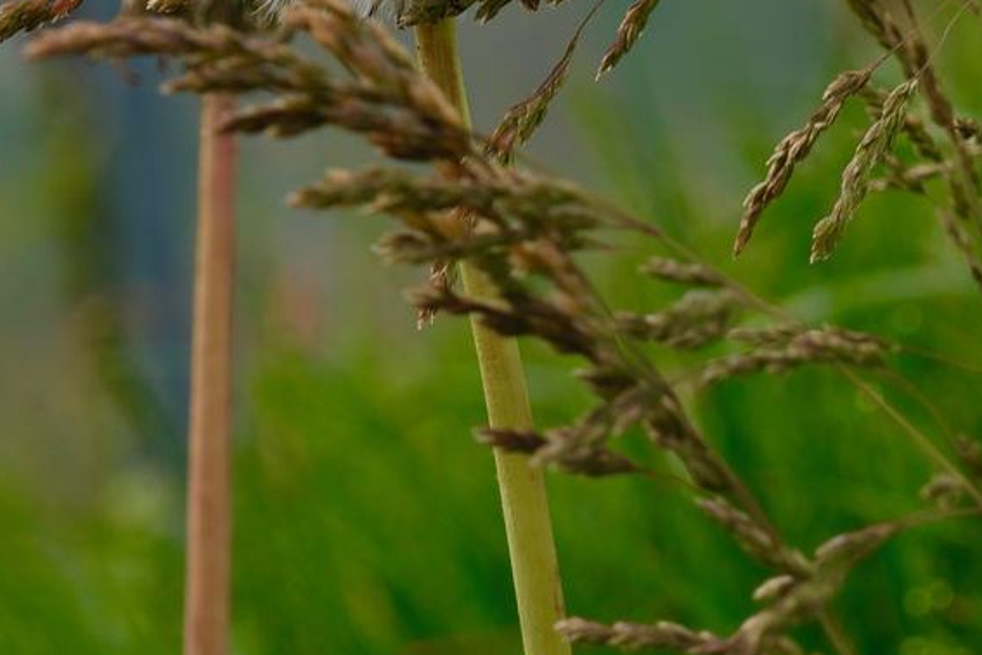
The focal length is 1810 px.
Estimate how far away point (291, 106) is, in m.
0.124
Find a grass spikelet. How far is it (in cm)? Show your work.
Location: (865, 168)
Endpoints: (814, 262), (913, 77)
Size in the image = sqrt((913 - 814)^2 + (262 - 77)^2) = 210 px
Actual size: about 1.7 cm
Depth = focal length * actual size / size in the image = 1810 * 1.7 / 210 = 14.7 cm
